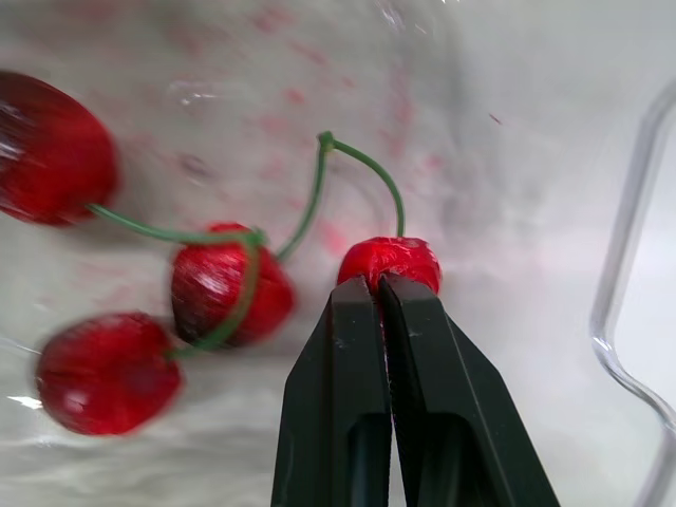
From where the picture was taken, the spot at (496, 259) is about 136 millimetres away.
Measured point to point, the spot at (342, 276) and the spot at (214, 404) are 58 millimetres apart.
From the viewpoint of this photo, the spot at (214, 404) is 124 millimetres away.
